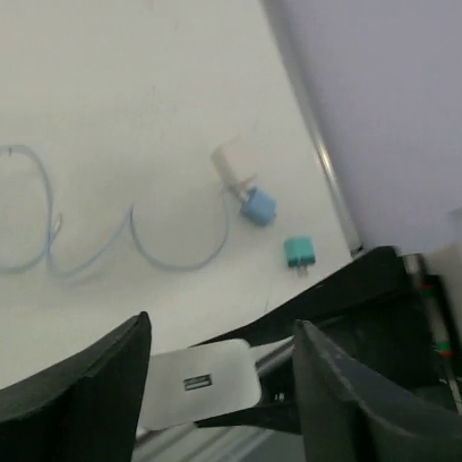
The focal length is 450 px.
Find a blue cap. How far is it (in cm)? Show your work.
Position in the image: (259, 206)
Edges: (246, 199), (274, 218)
Span in the image = √((274 - 246)² + (218 - 199)²) = 34 px
Actual span ≈ 5.2 cm
Depth = focal length · actual span / span in the image = 450 · 5.2 / 34 = 68.8 cm
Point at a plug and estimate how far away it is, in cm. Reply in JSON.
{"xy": [230, 168], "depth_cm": 63.4}
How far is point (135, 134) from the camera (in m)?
0.568
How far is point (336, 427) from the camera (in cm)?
8.7
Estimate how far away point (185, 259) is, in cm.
58.4
